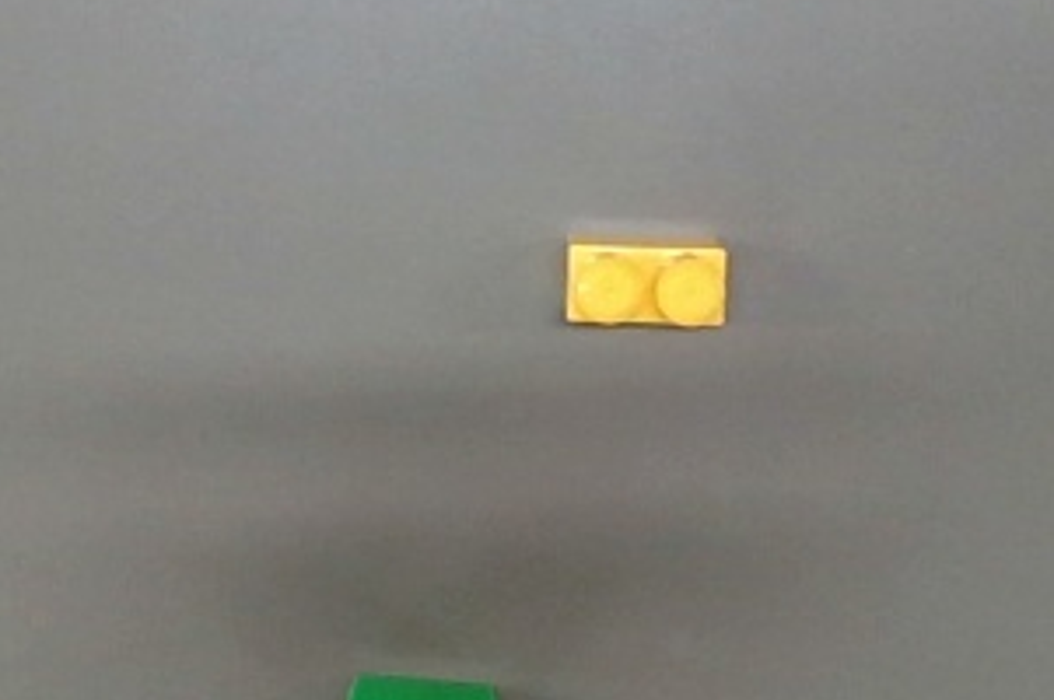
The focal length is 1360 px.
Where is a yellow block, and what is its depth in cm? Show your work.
Pixel: (667, 285)
Edge pixels: (569, 285), (726, 285)
Apparent size = 726 - 569 = 157 px
Physical size: about 6.1 cm
Distance from the camera = focal length * physical size / apparent size = 1360 * 6.1 / 157 = 52.8 cm
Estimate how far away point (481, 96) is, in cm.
56.9
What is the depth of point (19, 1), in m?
0.569
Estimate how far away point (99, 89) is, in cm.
57.3
